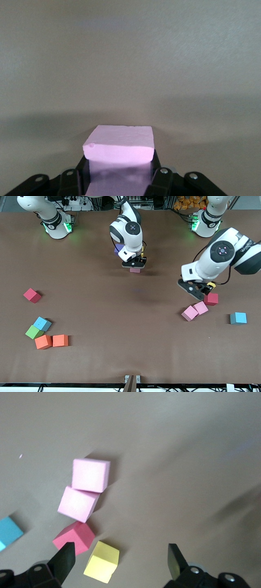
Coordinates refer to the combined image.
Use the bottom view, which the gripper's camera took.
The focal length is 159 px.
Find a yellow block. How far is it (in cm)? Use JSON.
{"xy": [102, 561], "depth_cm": 36.0}
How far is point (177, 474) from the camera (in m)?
0.369
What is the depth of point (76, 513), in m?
0.331
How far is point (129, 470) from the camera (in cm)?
36.8
